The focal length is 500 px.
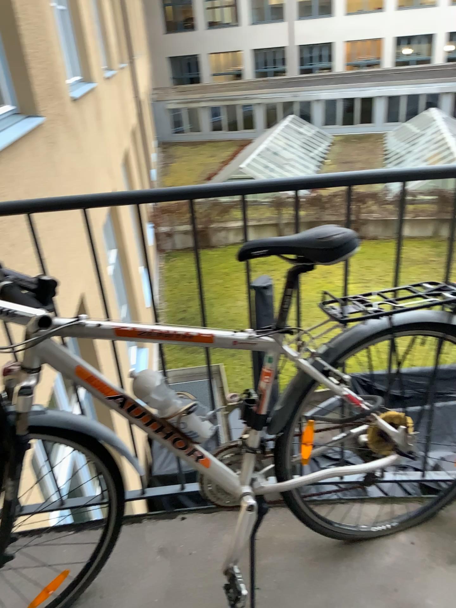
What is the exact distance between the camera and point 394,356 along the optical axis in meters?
1.33

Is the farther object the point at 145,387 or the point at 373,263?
the point at 373,263

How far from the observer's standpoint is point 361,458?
140 cm

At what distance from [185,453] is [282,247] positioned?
21.9 inches

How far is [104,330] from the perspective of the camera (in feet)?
3.47

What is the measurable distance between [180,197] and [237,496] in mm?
772

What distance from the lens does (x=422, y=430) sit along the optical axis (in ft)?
4.26

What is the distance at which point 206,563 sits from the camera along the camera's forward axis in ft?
4.68

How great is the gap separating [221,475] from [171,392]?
272mm

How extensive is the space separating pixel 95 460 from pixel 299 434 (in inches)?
20.7

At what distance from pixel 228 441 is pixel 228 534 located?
0.43 metres

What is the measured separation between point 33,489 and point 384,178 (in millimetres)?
1121

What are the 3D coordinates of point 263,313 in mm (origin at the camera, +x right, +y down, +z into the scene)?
(91, 40, 1244)

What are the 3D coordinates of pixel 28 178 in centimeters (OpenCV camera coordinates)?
(-108, -65, 275)

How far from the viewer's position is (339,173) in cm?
122

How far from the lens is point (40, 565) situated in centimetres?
145

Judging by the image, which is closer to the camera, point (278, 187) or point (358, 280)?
point (278, 187)

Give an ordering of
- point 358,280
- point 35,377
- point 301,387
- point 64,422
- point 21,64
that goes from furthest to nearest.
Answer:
point 21,64 → point 358,280 → point 301,387 → point 64,422 → point 35,377

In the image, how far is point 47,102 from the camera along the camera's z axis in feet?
11.1

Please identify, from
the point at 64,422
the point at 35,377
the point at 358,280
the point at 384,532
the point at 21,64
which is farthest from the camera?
the point at 21,64

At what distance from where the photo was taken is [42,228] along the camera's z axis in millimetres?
2770

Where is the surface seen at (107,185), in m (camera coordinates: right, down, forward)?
(-1.14, -1.06, 4.77)

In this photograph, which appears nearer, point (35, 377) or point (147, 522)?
point (35, 377)
